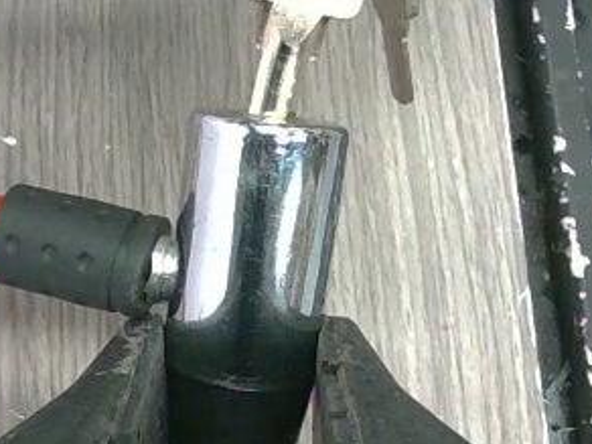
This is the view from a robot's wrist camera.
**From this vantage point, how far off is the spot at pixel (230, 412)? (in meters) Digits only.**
0.128

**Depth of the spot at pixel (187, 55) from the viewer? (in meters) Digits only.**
0.229

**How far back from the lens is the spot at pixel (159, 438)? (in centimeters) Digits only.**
12.0

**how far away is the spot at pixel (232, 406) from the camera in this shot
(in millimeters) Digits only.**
128

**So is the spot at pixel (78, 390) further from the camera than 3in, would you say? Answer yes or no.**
Yes

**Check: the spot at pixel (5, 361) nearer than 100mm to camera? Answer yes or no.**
No

